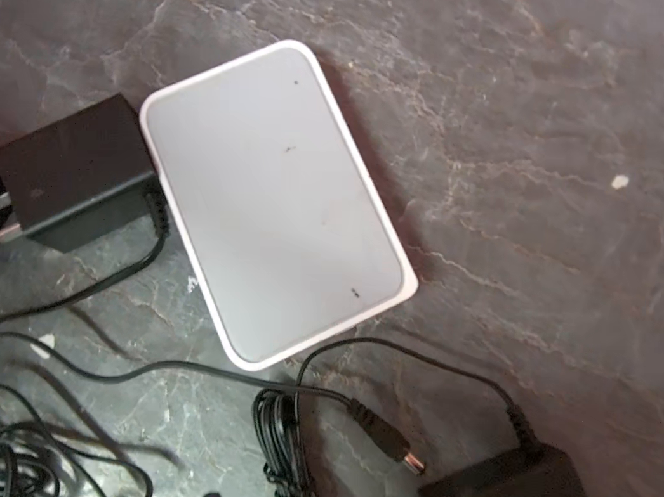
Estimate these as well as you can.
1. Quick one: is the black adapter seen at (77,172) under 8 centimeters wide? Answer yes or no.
yes
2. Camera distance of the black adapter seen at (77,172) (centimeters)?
15.0 centimeters
